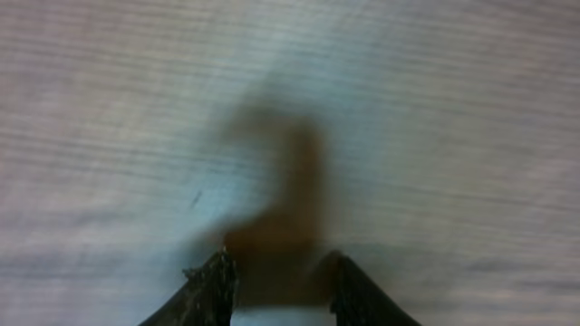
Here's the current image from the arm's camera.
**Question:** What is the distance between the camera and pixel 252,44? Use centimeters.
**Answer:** Depth: 9.5 centimeters.

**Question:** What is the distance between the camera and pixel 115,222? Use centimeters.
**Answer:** Depth: 9.5 centimeters.

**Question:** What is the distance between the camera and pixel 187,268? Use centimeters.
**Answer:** Depth: 9.6 centimeters.

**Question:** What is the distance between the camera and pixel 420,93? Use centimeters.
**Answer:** Depth: 9.7 centimeters.

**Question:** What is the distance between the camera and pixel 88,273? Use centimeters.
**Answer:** Depth: 9.6 centimeters.

